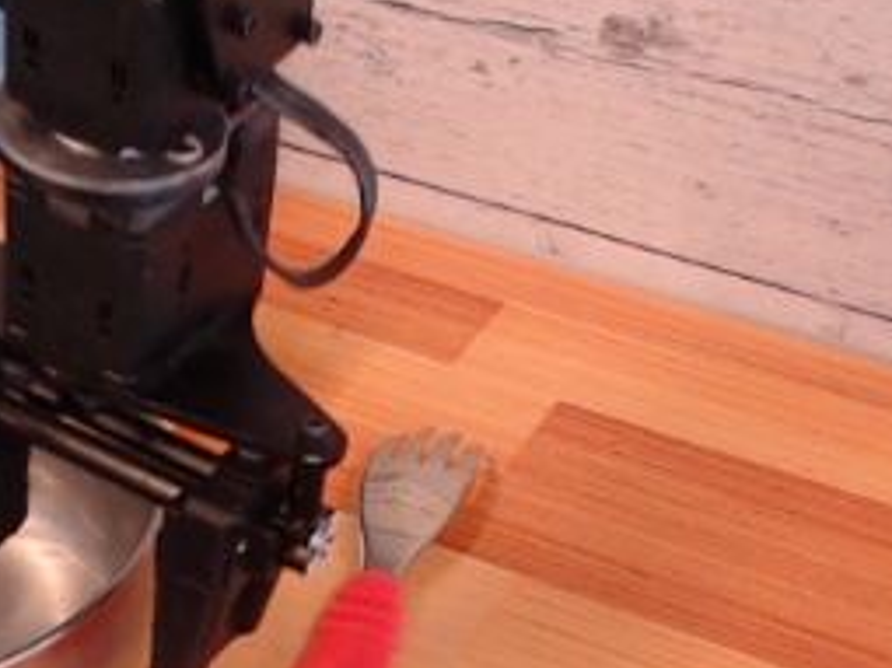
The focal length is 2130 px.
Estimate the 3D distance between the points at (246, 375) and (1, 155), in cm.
6.1
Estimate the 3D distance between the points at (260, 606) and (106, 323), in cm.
7.5
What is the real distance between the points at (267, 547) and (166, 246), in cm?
5.8
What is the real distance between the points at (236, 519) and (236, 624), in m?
0.050
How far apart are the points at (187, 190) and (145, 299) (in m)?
0.023
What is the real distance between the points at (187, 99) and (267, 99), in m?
0.028
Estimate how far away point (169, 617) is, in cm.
40.2
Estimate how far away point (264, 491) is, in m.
0.387
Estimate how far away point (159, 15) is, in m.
0.333
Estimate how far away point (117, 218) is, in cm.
35.5
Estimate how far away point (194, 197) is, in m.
0.369
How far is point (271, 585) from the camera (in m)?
0.419
